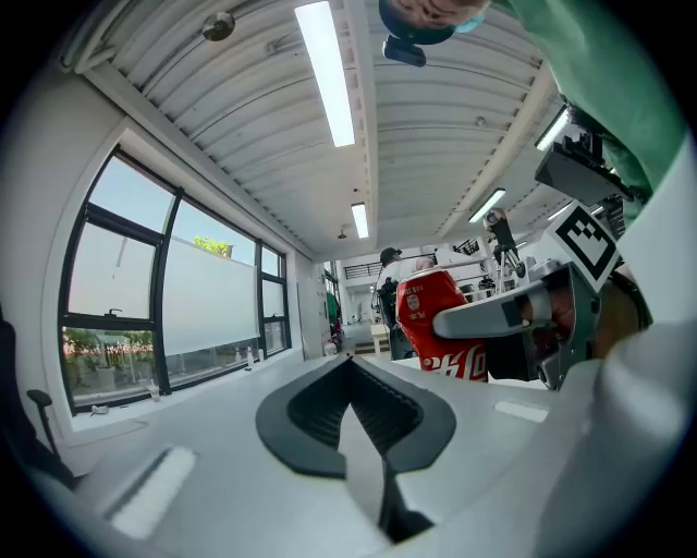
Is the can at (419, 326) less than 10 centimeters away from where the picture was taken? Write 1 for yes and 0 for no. 0
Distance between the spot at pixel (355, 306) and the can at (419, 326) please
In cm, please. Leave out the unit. 592.4
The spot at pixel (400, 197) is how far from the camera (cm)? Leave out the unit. 270.5
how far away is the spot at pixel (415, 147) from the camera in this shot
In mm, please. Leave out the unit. 1671
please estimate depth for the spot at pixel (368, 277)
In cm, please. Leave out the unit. 580.9
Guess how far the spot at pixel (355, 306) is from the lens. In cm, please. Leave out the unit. 597.0
